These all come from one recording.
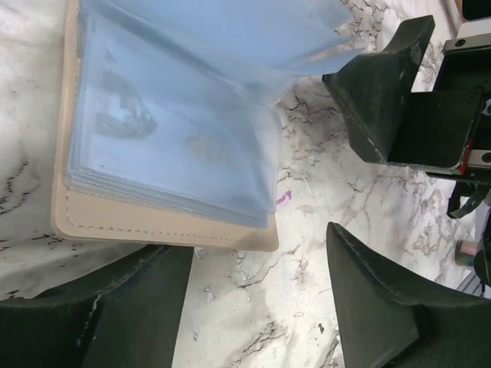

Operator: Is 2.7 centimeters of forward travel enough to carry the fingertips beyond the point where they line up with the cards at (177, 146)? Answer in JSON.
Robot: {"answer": true}
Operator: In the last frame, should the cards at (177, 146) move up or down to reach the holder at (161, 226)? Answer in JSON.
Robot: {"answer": "down"}
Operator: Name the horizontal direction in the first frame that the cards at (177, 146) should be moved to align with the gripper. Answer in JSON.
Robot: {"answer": "right"}
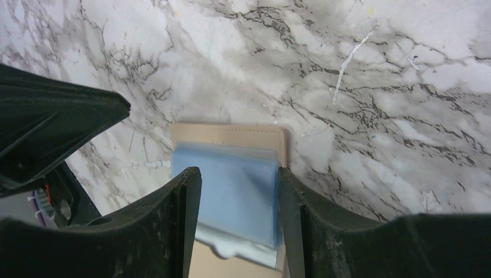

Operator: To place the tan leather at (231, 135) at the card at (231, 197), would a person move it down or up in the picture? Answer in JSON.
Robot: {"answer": "down"}
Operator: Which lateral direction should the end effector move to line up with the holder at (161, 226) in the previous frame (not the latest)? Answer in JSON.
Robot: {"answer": "left"}
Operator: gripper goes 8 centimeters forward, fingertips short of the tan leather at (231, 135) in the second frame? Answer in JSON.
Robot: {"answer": false}
